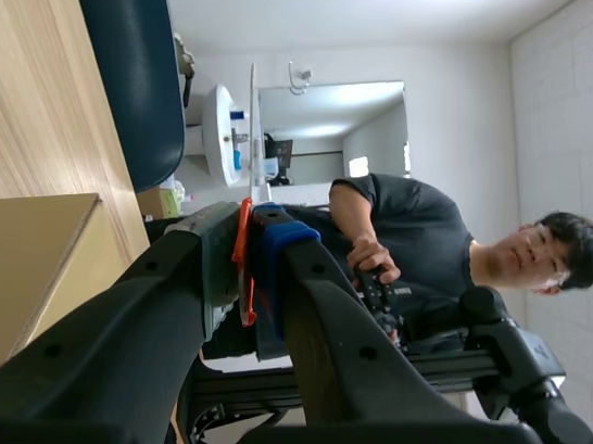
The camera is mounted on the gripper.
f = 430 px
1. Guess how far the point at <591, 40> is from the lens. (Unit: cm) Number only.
198.8
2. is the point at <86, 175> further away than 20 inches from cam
No.
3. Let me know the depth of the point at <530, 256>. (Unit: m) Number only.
1.034
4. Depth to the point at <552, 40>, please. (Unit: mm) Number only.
2246
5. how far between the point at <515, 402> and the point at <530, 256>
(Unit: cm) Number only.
36.6
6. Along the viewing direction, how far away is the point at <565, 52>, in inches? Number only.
85.2
